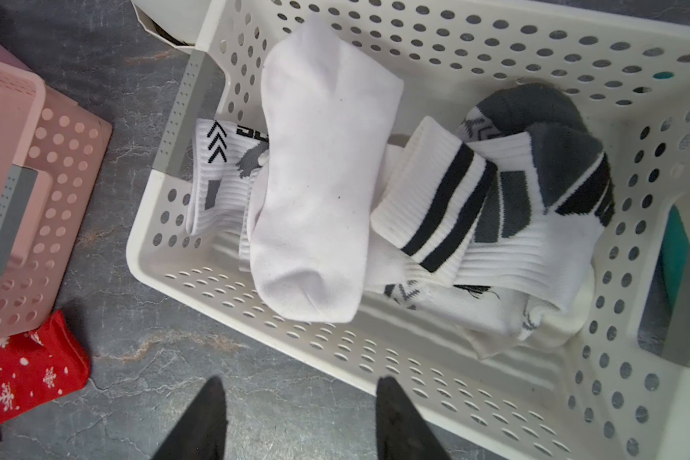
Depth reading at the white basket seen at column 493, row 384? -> About 226 mm.
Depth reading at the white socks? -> About 209 mm.
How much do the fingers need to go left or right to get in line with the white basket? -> 128 mm to the right.
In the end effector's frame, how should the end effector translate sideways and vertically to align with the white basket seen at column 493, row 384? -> 128 mm to the right; 113 mm down.
